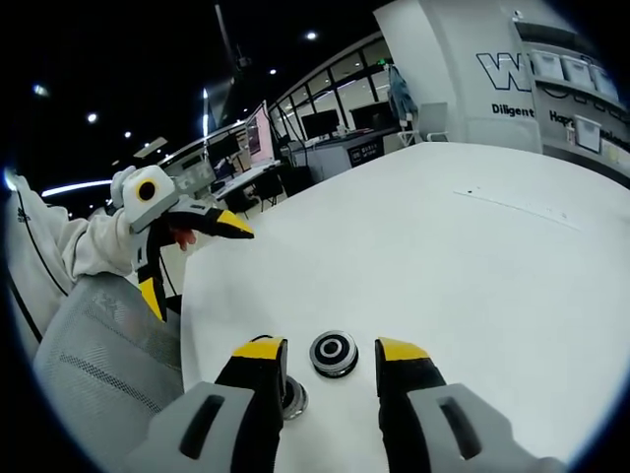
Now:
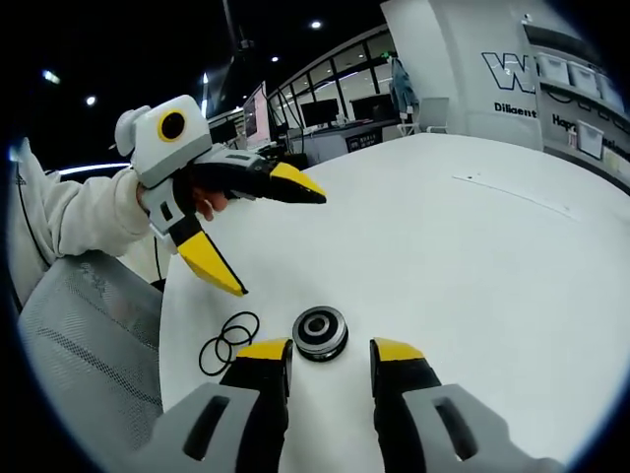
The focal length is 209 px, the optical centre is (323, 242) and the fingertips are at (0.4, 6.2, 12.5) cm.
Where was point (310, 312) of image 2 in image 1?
[325, 336]
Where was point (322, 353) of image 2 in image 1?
[335, 371]
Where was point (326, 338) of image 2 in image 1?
[339, 359]
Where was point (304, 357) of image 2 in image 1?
[319, 373]
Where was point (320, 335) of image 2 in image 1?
[334, 357]
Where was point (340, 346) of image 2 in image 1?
[351, 365]
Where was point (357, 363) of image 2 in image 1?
[365, 378]
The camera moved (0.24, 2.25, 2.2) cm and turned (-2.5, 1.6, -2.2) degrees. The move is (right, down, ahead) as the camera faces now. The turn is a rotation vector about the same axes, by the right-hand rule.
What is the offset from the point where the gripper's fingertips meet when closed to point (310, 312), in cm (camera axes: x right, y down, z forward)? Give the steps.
In image 1: (325, 336)
Lens distortion: too large to triangulate
Estimated depth: about 16.0 cm
Right of the camera: about -1.0 cm
Down from the camera: about 5.6 cm
From the fingertips = (right, down, depth) - fingertips = (-1.0, 5.6, 16.0) - (0.4, 6.2, 12.5) = (-1.4, -0.6, 3.5) cm
Would the fingertips close on that exact spot? no
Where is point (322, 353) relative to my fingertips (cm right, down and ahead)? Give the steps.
In image 1: (335, 371)
Lens distortion: too large to triangulate
Estimated depth: about 13.5 cm
Right of the camera: about -0.1 cm
Down from the camera: about 8.0 cm
From the fingertips = (right, down, depth) - fingertips = (-0.1, 8.0, 13.5) - (0.4, 6.2, 12.5) = (-0.5, 1.8, 1.0) cm
Would the fingertips close on that exact spot? maybe
